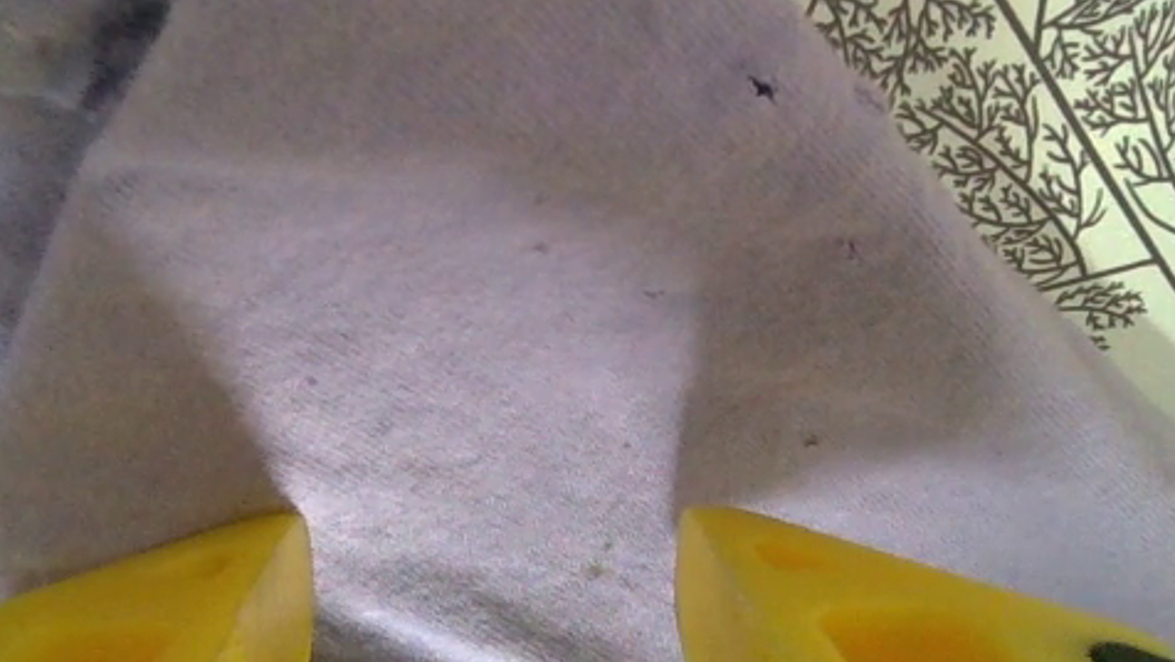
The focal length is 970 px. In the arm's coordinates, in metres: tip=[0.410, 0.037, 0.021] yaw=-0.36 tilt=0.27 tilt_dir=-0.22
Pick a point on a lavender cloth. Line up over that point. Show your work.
Lavender cloth: at (470, 171)
Going straight down, the gripper lands at: (494, 546)
Offset right in the picture ≈ -0.003 m
Offset up in the picture ≈ 0.042 m
Picture right, in the arm's axes = (cos(yaw), sin(yaw)) = (cos(-0.36), sin(-0.36)) = (0.936, -0.352)
Picture up, in the arm's axes = (-sin(yaw), cos(yaw)) = (0.352, 0.936)
Move = offset right × picture right + offset up × picture up = -0.003 × (0.936, -0.352) + 0.042 × (0.352, 0.936) = (0.012, 0.040) m
New position = tip + move = (0.410, 0.037) + (0.012, 0.040) = (0.422, 0.077) m
Length of the move = √(0.012² + 0.040²) = 0.042 m
Lined up already (within 0.02 m)? 0.042 ≥ 0.02, so no
